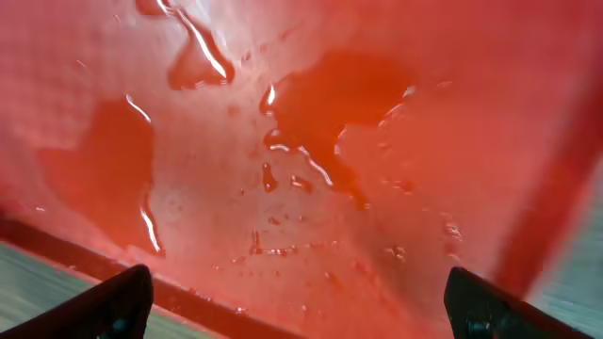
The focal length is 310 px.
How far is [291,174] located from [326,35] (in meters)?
0.075

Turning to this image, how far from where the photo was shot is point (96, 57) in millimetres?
191

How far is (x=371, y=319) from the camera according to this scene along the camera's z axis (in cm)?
18.3

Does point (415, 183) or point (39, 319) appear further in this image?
point (415, 183)

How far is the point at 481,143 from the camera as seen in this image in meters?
0.142

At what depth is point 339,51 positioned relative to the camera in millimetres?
149

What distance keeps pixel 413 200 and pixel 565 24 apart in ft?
0.314

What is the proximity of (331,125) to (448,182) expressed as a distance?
65mm

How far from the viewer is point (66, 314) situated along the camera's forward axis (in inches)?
2.48

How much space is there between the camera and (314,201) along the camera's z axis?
174 mm

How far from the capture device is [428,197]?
15.5cm

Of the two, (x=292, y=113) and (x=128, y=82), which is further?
(x=128, y=82)

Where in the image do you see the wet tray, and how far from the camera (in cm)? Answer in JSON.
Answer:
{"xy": [396, 217], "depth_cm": 16.2}

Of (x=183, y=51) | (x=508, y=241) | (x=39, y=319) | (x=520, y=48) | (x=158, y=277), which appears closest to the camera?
(x=39, y=319)

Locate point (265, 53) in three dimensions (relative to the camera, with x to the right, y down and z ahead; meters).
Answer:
(-0.018, -0.060, 0.160)

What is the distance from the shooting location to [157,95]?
0.608ft

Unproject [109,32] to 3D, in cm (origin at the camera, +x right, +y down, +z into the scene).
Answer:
(-11.4, -8.2, 18.3)

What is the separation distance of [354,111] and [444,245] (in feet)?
0.275
